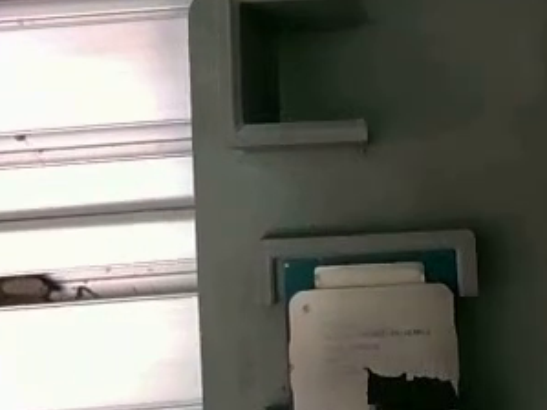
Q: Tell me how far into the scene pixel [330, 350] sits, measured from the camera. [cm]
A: roughly 19.0 cm
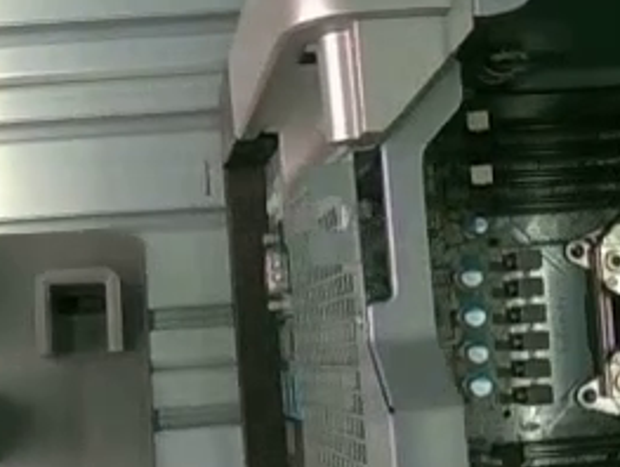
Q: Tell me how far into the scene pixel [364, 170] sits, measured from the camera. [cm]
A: roughly 23.3 cm
